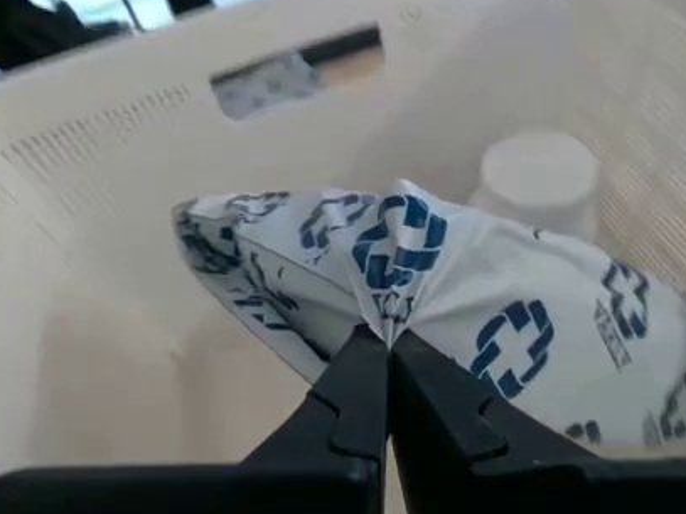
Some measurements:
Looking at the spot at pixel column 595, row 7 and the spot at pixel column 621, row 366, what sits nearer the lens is the spot at pixel column 621, row 366.
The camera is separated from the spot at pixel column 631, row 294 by 13.7 cm.
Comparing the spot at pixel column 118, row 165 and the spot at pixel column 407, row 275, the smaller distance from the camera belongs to the spot at pixel column 407, row 275.
